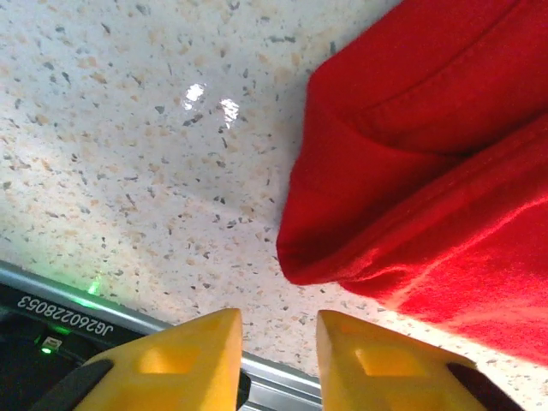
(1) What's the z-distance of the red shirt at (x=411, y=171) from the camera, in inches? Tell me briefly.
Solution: The range from the camera to the red shirt at (x=411, y=171) is 3.4 in.
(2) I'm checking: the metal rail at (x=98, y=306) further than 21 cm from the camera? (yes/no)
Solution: No.
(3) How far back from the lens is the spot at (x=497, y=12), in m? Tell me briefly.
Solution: Along the camera's viewing axis, the spot at (x=497, y=12) is 0.073 m out.
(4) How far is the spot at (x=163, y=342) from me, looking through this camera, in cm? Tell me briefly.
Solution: The distance from the camera to the spot at (x=163, y=342) is 7.1 cm.
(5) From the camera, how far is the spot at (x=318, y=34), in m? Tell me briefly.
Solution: The depth of the spot at (x=318, y=34) is 0.082 m.
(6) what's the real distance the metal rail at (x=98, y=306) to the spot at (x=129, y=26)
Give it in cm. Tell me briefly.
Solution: Straight-line distance, the metal rail at (x=98, y=306) to the spot at (x=129, y=26): 12.6 cm.
